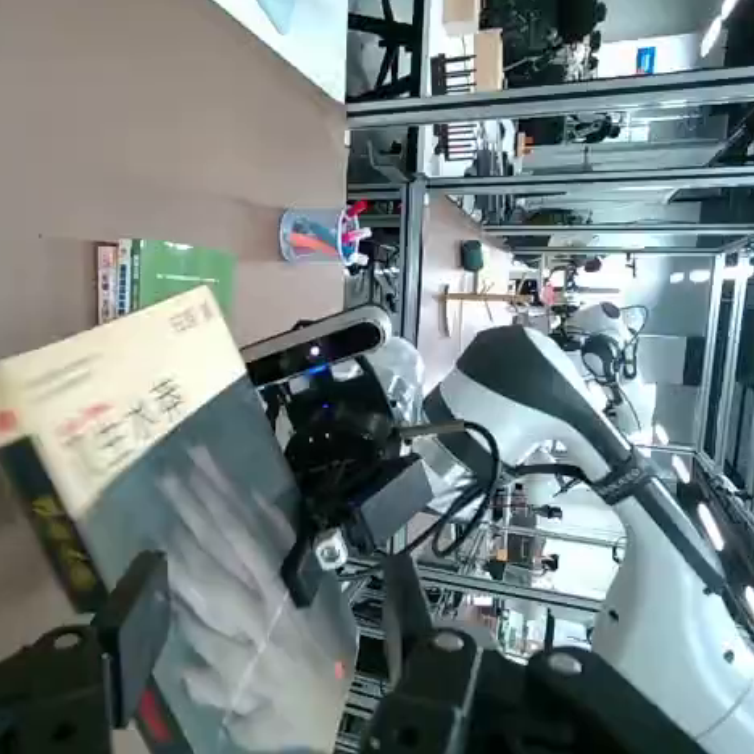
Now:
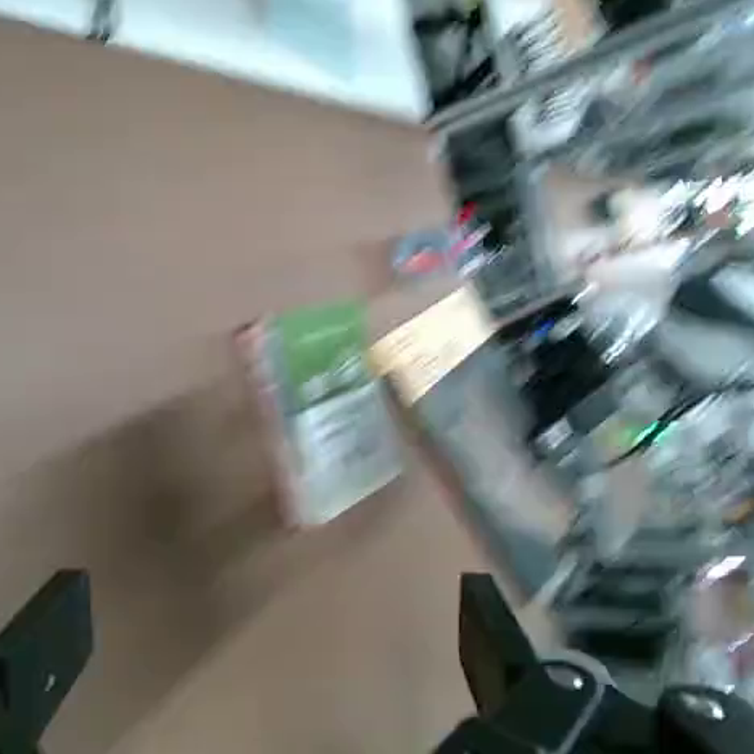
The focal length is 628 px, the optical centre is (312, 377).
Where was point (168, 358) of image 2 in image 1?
out of view
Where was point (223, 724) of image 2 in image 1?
out of view
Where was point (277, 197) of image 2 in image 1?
[175, 115]
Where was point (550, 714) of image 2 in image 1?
on the gripper
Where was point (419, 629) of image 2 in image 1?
hidden
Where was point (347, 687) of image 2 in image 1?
hidden
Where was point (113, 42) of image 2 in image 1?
out of view
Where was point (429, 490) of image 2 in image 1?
hidden
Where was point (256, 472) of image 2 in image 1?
hidden
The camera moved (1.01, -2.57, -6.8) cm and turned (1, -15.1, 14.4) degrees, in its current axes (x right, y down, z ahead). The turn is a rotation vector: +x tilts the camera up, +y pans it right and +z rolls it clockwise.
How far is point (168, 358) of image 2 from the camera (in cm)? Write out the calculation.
In image 1: out of view, so can't triangulate
Depth ≈ 59.1 cm
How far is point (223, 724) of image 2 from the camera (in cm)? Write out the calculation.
In image 1: out of view, so can't triangulate
Depth ≈ 57.8 cm
